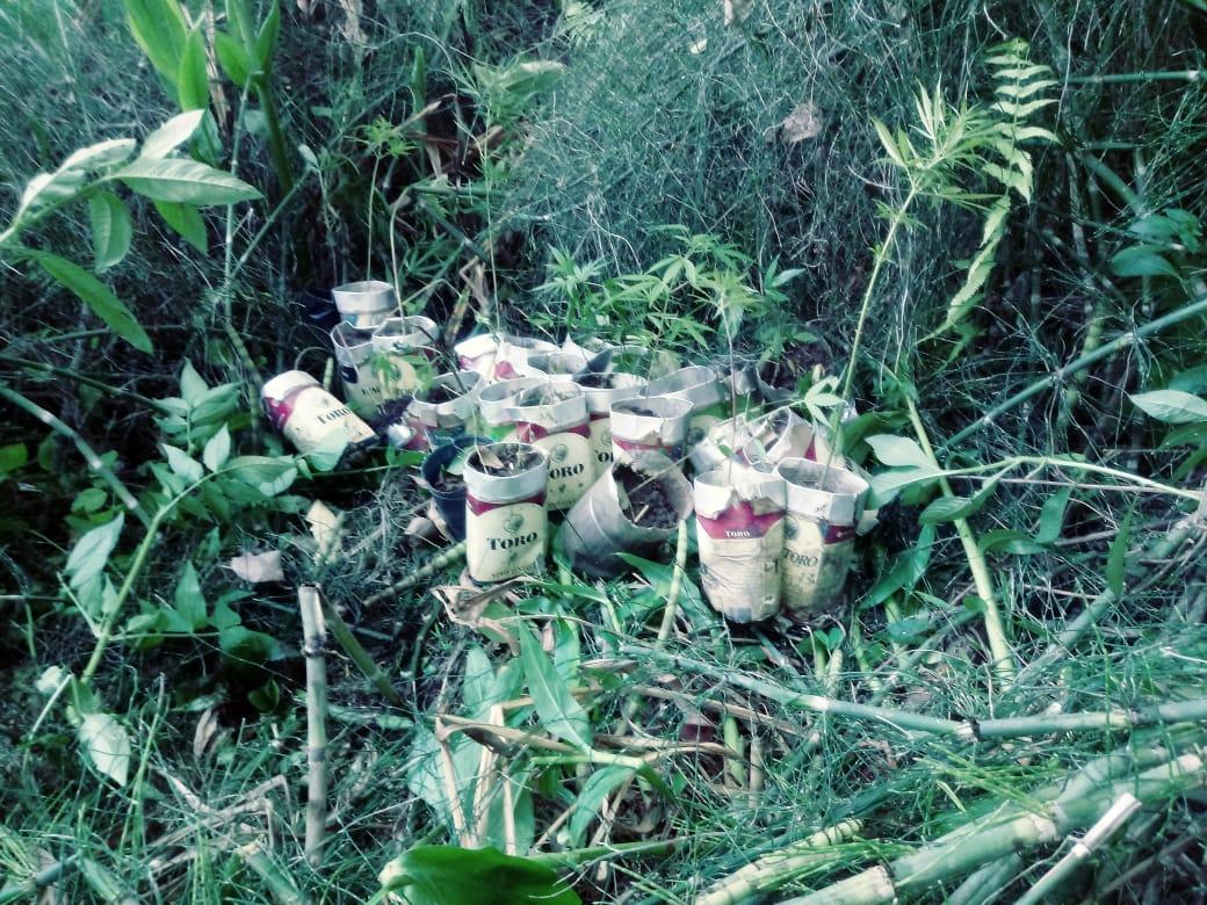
Input: Which is bigger in real life, the bamboo cane @ (315, 718) or the green leaf @ (185, 182)? Return JSON.
Output: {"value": "bamboo cane"}
Input: Can you estimate how wide the plant stem @ (973, 565) actually is (m)? Return JSON.
Output: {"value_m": 0.02}
Input: From the image, estimate how long the seedling pot @ (817, 534) really is. (Unit: m) Return JSON.
Output: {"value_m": 0.18}
Input: Work out whether the seedling pot @ (817, 534) or the row of planting bags is the more distant one. Return JSON.
Output: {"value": "row of planting bags"}
Input: Does the seedling pot @ (817, 534) measure wider than 0.2 metres across? Return JSON.
Output: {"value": false}
